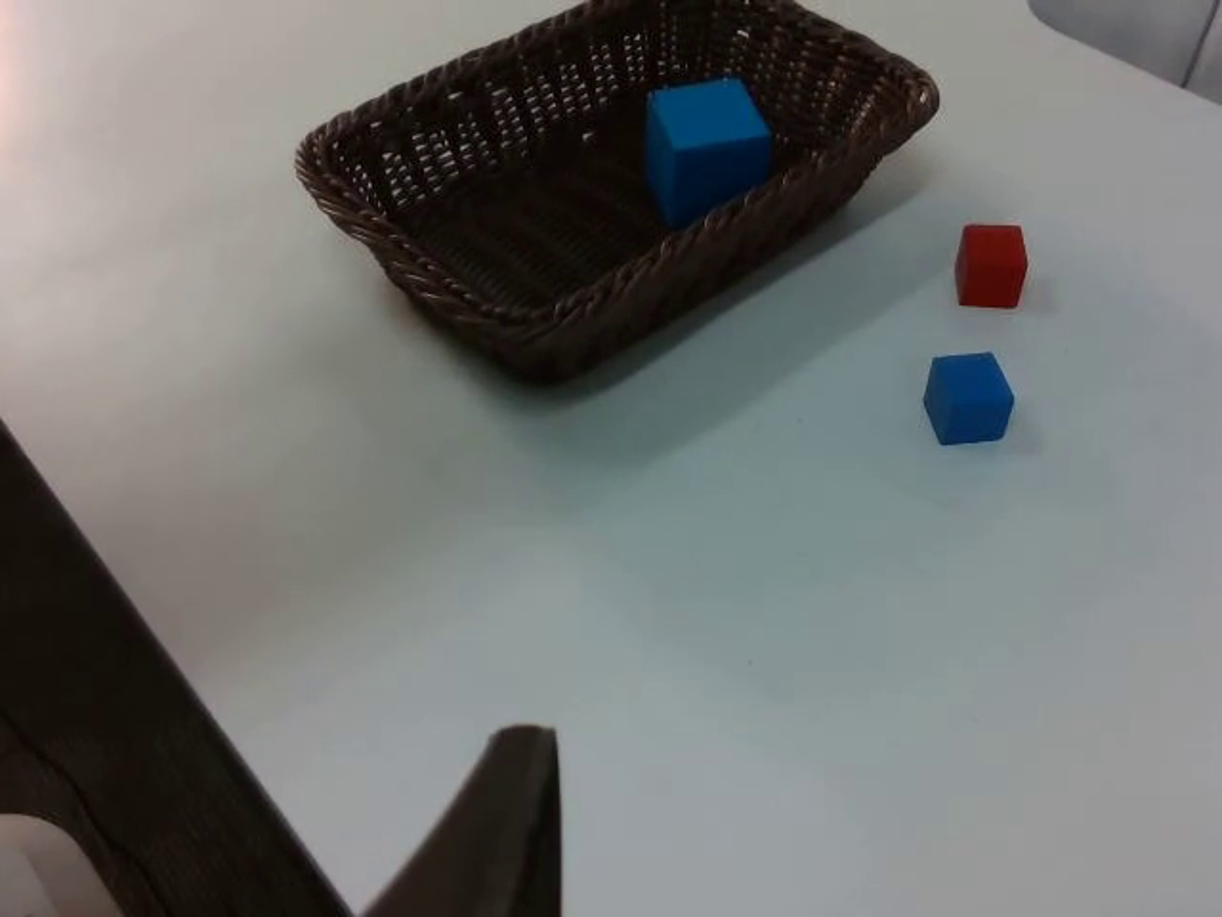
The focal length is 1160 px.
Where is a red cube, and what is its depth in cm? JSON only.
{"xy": [990, 266], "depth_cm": 57.3}
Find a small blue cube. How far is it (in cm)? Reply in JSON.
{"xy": [707, 132], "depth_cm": 57.4}
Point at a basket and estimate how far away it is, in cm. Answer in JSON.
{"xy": [489, 180], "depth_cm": 63.6}
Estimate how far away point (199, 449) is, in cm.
52.9
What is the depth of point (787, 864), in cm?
39.9
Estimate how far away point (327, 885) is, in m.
0.40
